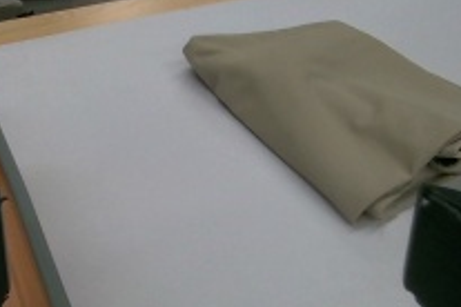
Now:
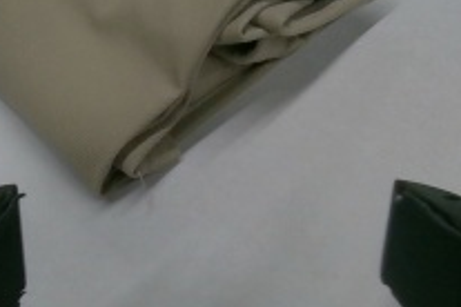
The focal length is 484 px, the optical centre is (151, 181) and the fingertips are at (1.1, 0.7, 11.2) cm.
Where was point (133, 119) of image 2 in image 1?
[381, 186]
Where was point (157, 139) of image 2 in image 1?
[391, 200]
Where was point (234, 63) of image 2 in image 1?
[438, 169]
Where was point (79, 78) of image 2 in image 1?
[346, 157]
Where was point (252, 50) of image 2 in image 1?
[453, 164]
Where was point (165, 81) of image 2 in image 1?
[402, 169]
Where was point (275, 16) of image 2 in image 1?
out of view
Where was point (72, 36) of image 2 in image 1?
[339, 133]
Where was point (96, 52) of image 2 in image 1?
[356, 145]
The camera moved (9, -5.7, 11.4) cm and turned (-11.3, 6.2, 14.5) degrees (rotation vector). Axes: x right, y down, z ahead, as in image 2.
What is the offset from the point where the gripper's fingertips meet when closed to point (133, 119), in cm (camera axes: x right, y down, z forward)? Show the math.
Same point in image 1: (381, 186)
Lens distortion: small
Without the rotation = (381, 186) rotated by (11.3, -6.2, -14.5) degrees = (308, 41)
Disparity in x = 308 - 133 = 175 px
Pixels from centre = 308 - 151 = 157 px
Depth = (focal length × move right - pixels from centre × move ahead) / disparity = (484 × 9 - 157 × 11.4) / 175 = (4356 - 1789.8) / 175 = 2566.2 / 175 = 14.7 cm
Right of the camera = (x - centre x) × depth / focal length = (133 - 151) × 14.7 / 484 = -0.5 cm
Down from the camera = (y - centre y) × depth / focal length = (119 - 181) × 14.7 / 484 = -1.9 cm
Offset = (right, down, depth) - fingertips = (-0.5, -1.9, 14.7) - (1.1, 0.7, 11.2) = (-1.6, -2.6, 3.5) cm
Would the fingertips close on that exact spot? no
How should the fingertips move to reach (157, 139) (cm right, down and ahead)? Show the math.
Same point in image 1: (391, 200)
Lens distortion: small
Without the rotation = (391, 200) rotated by (11.3, -6.2, -14.5) degrees = (319, 53)
Disparity in x = 319 - 157 = 162 px
Pixels from centre = 319 - 151 = 168 px
Depth = (focal length × move right - pixels from centre × move ahead) / disparity = (484 × 9 - 168 × 11.4) / 162 = (4356 - 1915.2) / 162 = 2440.8 / 162 = 15.1 cm
Right of the camera = (x - centre x) × depth / focal length = (157 - 151) × 15.1 / 484 = 0.2 cm
Down from the camera = (y - centre y) × depth / focal length = (139 - 181) × 15.1 / 484 = -1.3 cm
Offset = (right, down, depth) - fingertips = (0.2, -1.3, 15.1) - (1.1, 0.7, 11.2) = (-0.9, -2.0, 3.9) cm
Would the fingertips close on that exact spot? no
